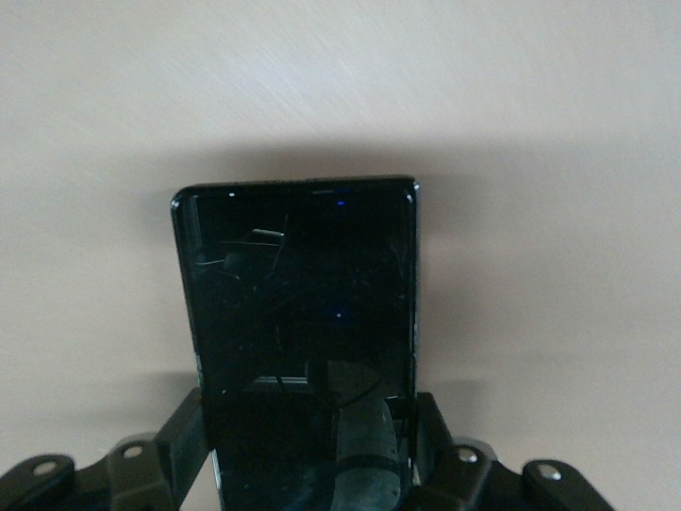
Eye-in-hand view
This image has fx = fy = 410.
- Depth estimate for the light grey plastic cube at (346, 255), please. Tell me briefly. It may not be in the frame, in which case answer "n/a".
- n/a
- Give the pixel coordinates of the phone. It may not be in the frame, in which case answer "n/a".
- (299, 289)
